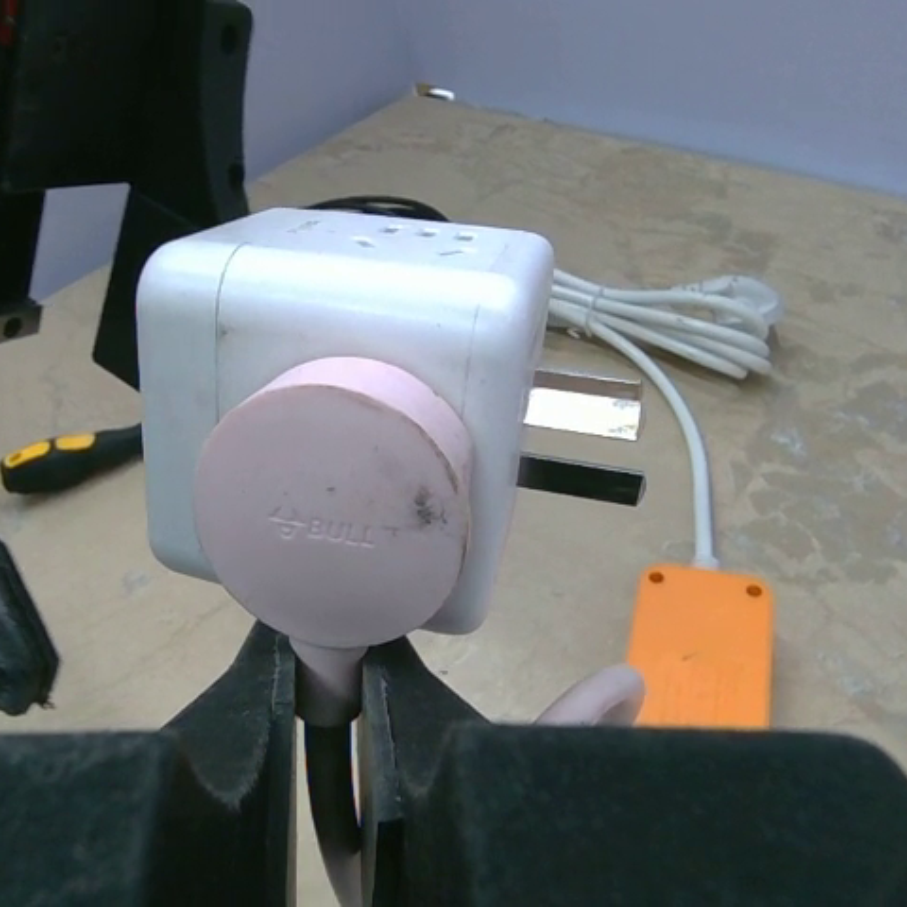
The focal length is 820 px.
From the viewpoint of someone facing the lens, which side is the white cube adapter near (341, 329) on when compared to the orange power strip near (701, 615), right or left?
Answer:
Right.
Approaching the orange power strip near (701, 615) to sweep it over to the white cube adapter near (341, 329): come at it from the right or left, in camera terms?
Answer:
Right.
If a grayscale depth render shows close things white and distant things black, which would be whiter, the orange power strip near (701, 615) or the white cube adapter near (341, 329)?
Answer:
The white cube adapter.
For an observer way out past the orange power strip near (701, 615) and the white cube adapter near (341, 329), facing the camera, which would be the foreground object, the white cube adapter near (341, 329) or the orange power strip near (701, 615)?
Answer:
The orange power strip.
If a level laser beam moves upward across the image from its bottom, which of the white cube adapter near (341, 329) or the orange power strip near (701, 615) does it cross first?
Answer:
The orange power strip.
